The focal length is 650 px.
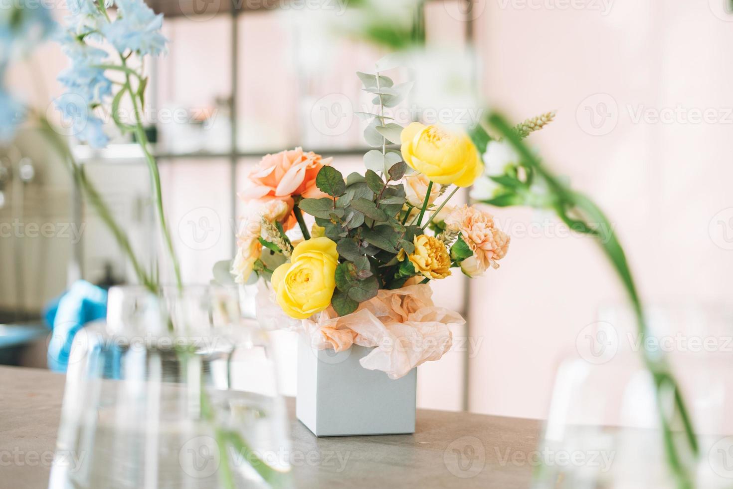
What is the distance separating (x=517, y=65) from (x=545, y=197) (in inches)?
88.2

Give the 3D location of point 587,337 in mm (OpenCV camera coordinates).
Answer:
(752, 316, 2197)

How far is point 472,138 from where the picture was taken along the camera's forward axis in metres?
0.49

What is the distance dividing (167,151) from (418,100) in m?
1.16

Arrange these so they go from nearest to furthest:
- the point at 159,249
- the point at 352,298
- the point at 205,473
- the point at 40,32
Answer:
1. the point at 40,32
2. the point at 205,473
3. the point at 352,298
4. the point at 159,249

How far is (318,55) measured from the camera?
2594 mm

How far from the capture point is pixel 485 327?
7.95 ft

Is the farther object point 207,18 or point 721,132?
point 207,18

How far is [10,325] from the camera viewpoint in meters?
3.00

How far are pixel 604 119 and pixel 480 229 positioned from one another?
1836mm

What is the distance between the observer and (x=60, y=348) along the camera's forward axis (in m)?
2.26

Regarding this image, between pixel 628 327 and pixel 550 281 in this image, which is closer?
pixel 628 327

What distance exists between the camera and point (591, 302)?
7.68ft

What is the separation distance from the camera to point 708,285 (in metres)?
2.22

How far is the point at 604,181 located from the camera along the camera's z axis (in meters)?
2.31

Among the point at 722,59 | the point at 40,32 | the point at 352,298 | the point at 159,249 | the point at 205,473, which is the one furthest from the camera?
the point at 159,249

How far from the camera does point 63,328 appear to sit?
7.79ft

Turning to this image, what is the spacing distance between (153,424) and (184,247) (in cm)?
263

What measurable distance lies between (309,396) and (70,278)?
268 centimetres

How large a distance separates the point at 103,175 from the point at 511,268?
6.34 feet

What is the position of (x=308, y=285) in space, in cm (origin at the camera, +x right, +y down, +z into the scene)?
(-6, 4, 64)

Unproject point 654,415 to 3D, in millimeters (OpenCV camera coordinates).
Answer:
(114, 68, 257)

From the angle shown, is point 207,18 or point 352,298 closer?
point 352,298
